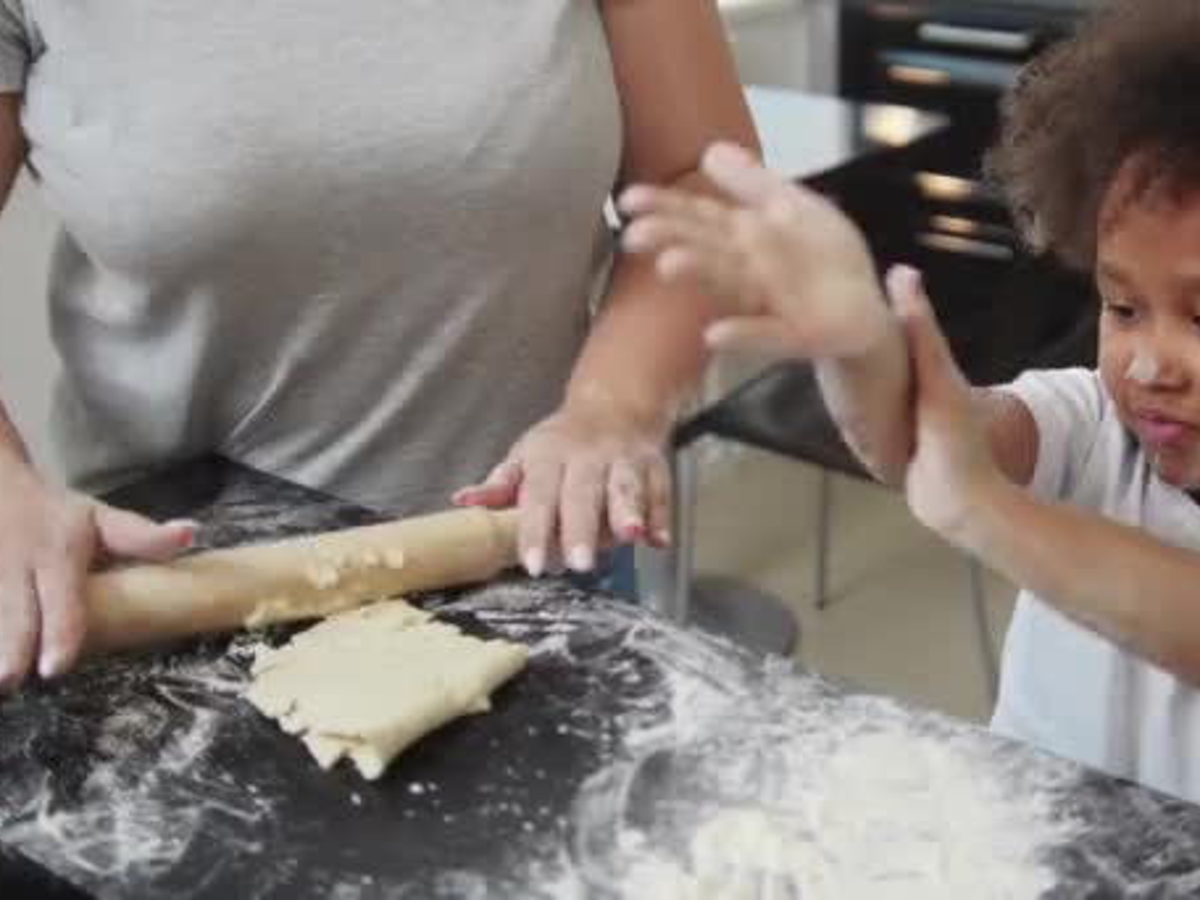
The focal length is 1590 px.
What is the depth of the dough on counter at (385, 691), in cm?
82.9
